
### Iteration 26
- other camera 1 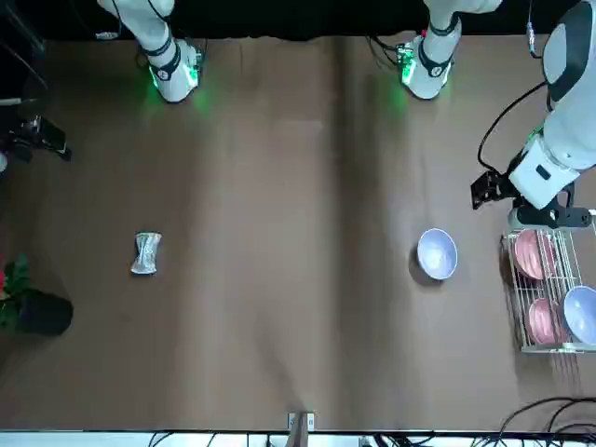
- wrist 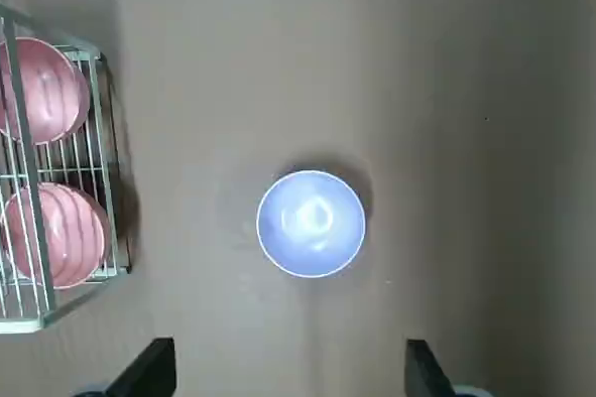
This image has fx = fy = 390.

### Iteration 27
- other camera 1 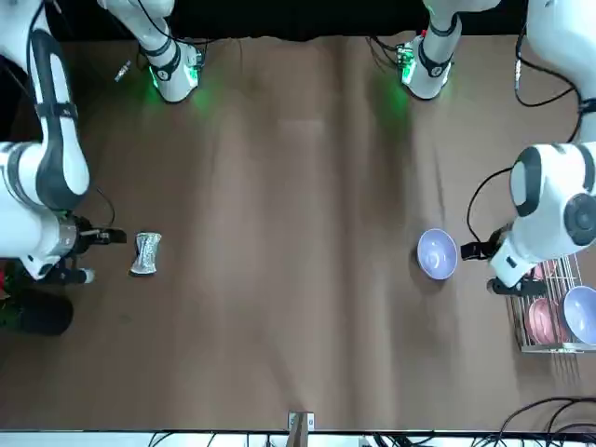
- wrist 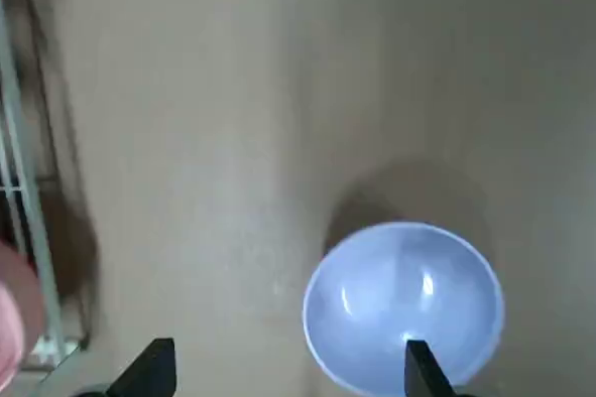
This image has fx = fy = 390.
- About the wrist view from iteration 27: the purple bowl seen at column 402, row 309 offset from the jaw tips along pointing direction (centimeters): 14
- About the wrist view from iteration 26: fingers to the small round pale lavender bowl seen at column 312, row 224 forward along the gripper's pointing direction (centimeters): 36
